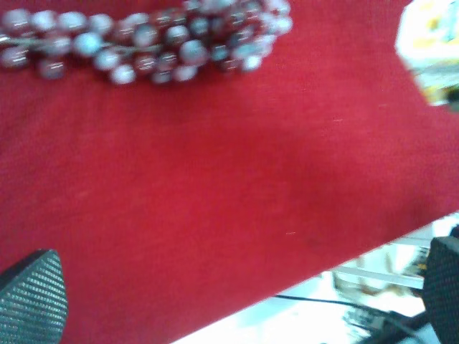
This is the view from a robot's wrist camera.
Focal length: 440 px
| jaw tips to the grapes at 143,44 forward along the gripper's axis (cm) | 28 |
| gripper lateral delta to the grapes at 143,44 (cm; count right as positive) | -7 |
